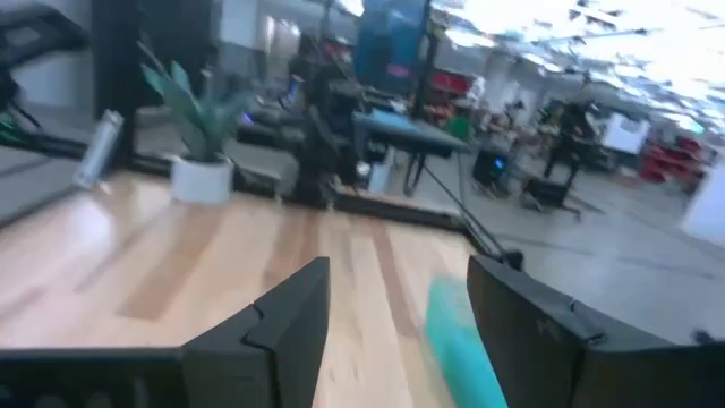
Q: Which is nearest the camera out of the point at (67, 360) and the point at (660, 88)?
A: The point at (67, 360).
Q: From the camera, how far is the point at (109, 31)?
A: Roughly 693 millimeters.
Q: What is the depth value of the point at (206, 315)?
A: Roughly 449 millimeters.
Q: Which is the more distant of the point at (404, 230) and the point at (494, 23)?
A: The point at (494, 23).
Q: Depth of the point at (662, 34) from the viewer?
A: Roughly 4065 millimeters.
